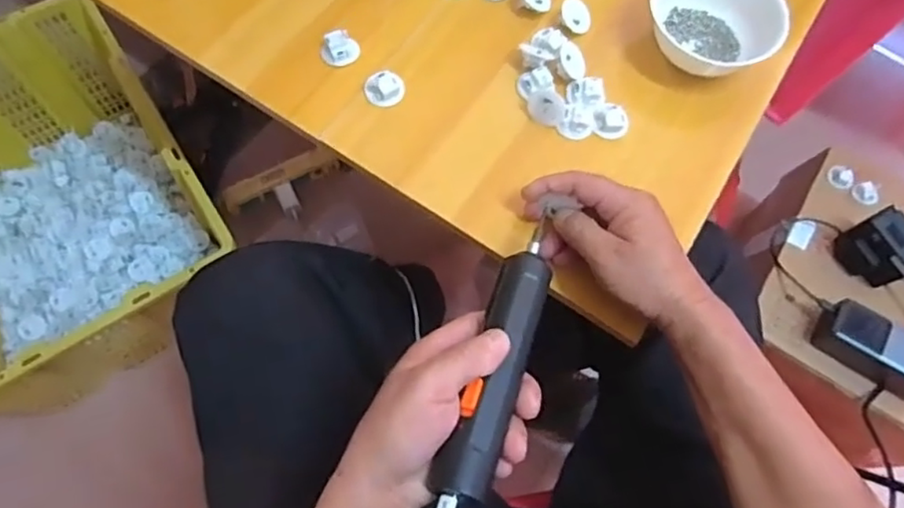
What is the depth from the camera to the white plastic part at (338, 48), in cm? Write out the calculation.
Opposite edges: (320, 48), (360, 48)
Real span parallel to the image plane ≈ 3.5 cm
Apparent span = 360 - 320 = 40 px
Focal length ≈ 620 px
Distance = focal length · real span / apparent span = 620 · 3.5 / 40 = 54.2 cm
